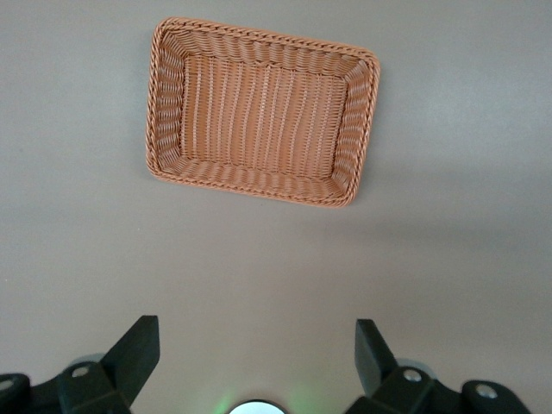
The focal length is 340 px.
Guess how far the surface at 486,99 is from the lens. 559 millimeters
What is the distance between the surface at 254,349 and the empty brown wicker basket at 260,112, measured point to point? 462 millimeters
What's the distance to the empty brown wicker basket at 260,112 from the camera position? 569 millimeters
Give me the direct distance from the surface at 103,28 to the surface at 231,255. 442 millimeters
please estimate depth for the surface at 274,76 554 millimeters
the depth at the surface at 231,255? 631 millimeters
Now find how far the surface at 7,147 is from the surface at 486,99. 839 millimeters
